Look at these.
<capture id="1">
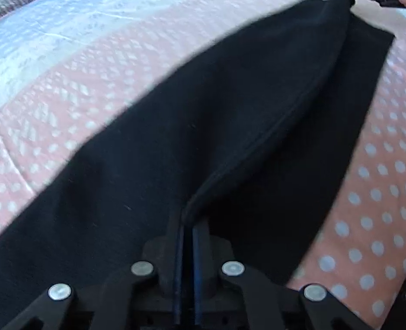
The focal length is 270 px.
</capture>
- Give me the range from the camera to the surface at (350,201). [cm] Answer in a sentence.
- In camera coordinates, the surface at (350,201) has a depth of 15.5 centimeters.
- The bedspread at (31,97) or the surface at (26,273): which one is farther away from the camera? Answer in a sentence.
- When the bedspread at (31,97) and the surface at (26,273) are compared by camera distance, the farther is the bedspread at (31,97).
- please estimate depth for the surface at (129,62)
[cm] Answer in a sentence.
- Seen from the camera, the surface at (129,62) lies at a depth of 28.2 centimeters.
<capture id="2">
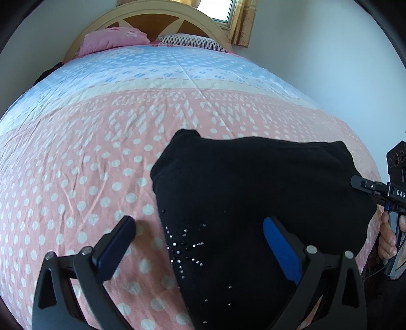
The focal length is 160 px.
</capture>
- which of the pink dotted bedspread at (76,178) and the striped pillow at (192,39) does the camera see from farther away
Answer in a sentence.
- In this photo, of the pink dotted bedspread at (76,178) and the striped pillow at (192,39), the more distant one is the striped pillow.
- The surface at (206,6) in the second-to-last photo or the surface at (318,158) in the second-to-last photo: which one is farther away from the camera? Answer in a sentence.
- Between the surface at (206,6) in the second-to-last photo and the surface at (318,158) in the second-to-last photo, the object deeper in the scene is the surface at (206,6) in the second-to-last photo.
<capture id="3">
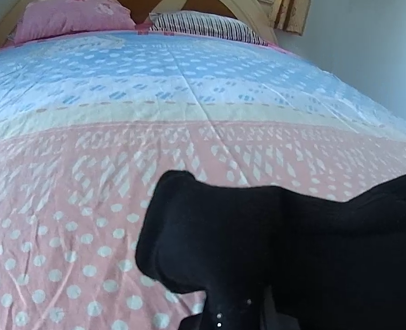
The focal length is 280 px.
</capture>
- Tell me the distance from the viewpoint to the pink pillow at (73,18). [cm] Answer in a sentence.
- The distance from the camera to the pink pillow at (73,18) is 107.4 centimeters.
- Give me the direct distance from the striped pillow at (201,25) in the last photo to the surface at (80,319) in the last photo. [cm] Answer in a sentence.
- The 3D distance between the striped pillow at (201,25) in the last photo and the surface at (80,319) in the last photo comes to 149.6 centimeters.
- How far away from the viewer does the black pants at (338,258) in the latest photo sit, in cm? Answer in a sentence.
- The scene depth at the black pants at (338,258) in the latest photo is 13.7 centimeters.
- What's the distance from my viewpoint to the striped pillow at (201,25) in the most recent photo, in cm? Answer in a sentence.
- Along the camera's viewing axis, the striped pillow at (201,25) in the most recent photo is 137.2 centimeters out.
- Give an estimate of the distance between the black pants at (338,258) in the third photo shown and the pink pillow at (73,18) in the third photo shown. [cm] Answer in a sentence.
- The segment joining the black pants at (338,258) in the third photo shown and the pink pillow at (73,18) in the third photo shown has a length of 138.4 centimeters.
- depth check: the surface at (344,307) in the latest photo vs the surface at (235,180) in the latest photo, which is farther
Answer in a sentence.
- As for the surface at (344,307) in the latest photo and the surface at (235,180) in the latest photo, the farther away is the surface at (235,180) in the latest photo.
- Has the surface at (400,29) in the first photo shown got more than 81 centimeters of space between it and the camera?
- No
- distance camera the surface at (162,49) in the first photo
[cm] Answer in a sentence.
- In camera coordinates, the surface at (162,49) in the first photo has a depth of 28.8 centimeters.
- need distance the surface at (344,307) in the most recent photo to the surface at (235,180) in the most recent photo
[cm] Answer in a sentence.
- The vector from the surface at (344,307) in the most recent photo to the surface at (235,180) in the most recent photo has a length of 16.4 centimeters.
